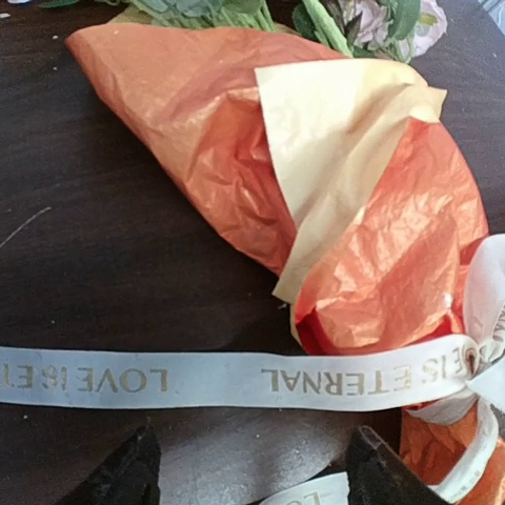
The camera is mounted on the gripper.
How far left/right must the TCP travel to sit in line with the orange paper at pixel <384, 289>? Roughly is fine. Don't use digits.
right by five centimetres
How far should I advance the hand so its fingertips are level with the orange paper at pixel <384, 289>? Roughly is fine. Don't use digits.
five centimetres
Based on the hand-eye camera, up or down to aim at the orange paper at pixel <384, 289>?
up
